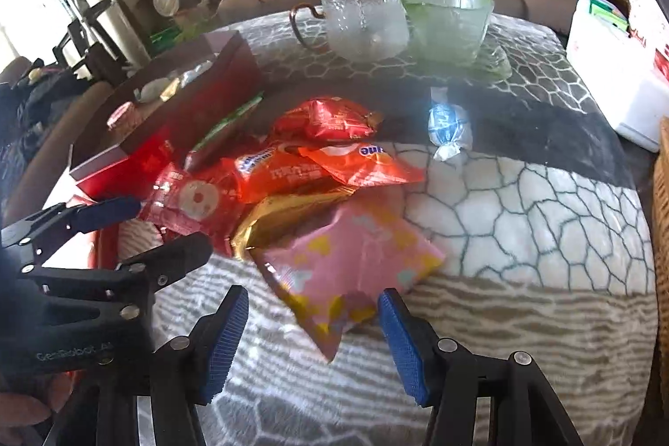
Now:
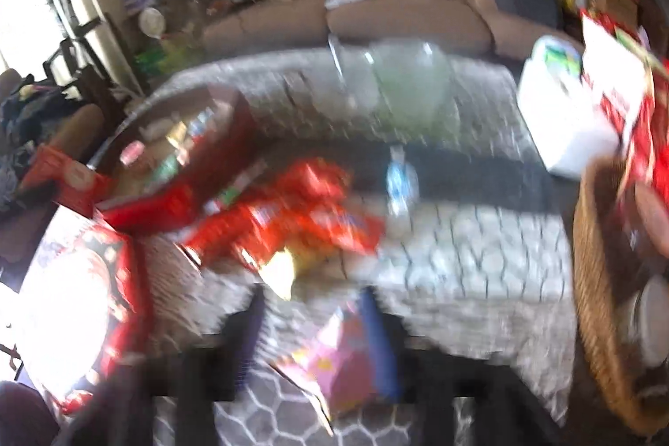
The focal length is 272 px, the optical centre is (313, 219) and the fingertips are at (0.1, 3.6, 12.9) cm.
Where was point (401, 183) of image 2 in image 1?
[449, 120]
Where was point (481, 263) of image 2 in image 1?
[560, 241]
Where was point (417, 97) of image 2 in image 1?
[457, 26]
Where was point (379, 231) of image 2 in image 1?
[422, 184]
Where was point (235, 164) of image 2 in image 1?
[225, 109]
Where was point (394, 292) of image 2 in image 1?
[444, 281]
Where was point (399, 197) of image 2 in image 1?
[446, 139]
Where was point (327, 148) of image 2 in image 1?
[345, 87]
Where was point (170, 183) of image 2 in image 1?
[143, 133]
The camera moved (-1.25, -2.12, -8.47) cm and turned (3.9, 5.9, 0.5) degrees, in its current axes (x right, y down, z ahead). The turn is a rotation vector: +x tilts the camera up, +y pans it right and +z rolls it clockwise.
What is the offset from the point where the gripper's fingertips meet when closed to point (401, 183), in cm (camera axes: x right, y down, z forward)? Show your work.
Same point in image 1: (449, 120)
Lens distortion: too large to triangulate
Depth ≈ 25.6 cm
Right of the camera ≈ 8.6 cm
Down from the camera ≈ -3.6 cm
Offset = (right, down, depth) - fingertips = (8.6, -3.6, 25.6) - (0.1, 3.6, 12.9) = (8.5, -7.2, 12.7) cm
Between the fingers? no
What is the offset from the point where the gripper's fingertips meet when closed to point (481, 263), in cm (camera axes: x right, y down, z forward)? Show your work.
Same point in image 1: (560, 241)
Lens distortion: too large to triangulate
Depth ≈ 21.8 cm
Right of the camera ≈ 15.8 cm
Down from the camera ≈ 4.2 cm
Offset = (right, down, depth) - fingertips = (15.8, 4.2, 21.8) - (0.1, 3.6, 12.9) = (15.7, 0.6, 8.9) cm
Between the fingers? no
